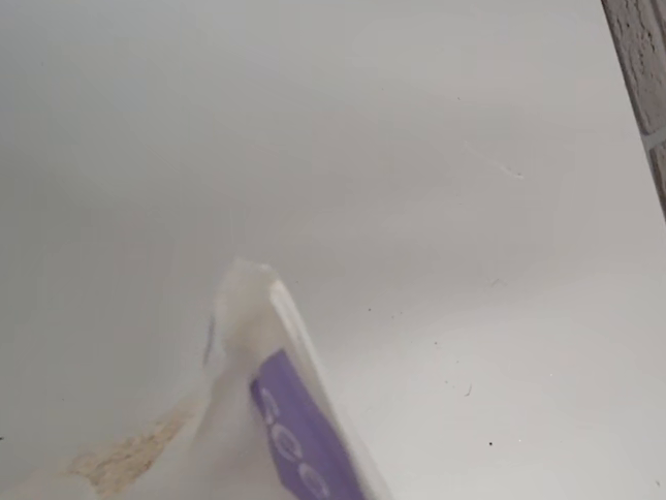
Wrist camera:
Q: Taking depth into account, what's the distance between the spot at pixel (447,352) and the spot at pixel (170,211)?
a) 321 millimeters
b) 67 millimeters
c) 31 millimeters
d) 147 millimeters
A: d
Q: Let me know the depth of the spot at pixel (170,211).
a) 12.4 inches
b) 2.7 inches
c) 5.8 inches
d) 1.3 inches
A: a
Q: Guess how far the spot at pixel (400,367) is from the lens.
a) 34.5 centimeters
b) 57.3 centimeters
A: a
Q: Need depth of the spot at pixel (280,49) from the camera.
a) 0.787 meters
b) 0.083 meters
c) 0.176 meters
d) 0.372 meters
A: d
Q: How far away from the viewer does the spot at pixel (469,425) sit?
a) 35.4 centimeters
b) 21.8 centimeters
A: a
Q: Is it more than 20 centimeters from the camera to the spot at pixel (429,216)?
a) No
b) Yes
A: b
